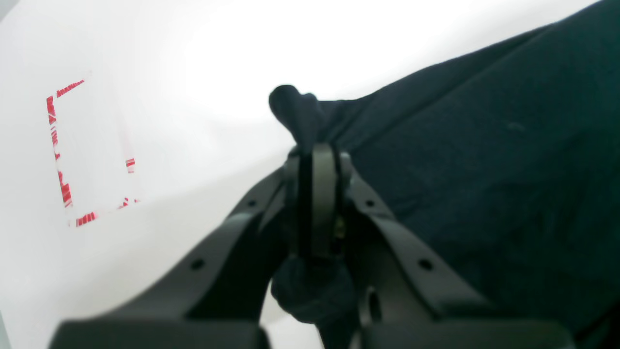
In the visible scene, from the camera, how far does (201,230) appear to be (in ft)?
0.757

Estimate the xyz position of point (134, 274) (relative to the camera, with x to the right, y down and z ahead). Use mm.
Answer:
(-164, 88, 237)

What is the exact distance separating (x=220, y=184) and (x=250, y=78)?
0.104m

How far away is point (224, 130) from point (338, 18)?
147 millimetres

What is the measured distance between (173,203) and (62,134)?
0.168 meters

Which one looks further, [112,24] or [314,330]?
[112,24]

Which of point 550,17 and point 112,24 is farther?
point 112,24

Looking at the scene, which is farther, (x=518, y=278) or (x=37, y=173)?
(x=37, y=173)

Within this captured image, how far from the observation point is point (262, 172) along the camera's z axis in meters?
0.229

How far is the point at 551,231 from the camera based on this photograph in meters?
0.162

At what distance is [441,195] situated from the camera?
172 millimetres

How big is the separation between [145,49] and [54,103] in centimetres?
12.7

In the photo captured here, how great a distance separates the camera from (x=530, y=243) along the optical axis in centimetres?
16.3

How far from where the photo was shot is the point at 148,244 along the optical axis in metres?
0.239

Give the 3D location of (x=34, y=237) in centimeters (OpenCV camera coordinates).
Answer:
(-29.2, 6.2, 26.7)

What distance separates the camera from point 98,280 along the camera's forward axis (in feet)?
0.798

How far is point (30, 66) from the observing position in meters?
0.316

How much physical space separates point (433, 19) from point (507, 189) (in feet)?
0.507

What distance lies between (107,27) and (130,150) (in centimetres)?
16.1

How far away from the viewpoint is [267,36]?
9.96 inches

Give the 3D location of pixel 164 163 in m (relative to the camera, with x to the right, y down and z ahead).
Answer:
(-0.144, -0.014, 0.250)
